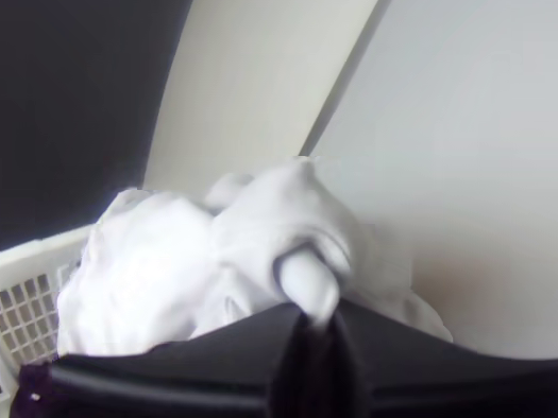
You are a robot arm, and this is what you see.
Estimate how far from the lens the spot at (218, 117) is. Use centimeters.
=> 97.1 cm
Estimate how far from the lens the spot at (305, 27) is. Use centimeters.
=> 72.7 cm
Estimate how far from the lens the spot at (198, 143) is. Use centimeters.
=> 105.2 cm
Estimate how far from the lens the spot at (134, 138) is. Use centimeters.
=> 113.9 cm
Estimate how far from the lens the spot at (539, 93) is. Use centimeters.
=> 45.7 cm
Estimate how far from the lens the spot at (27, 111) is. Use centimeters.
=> 79.2 cm
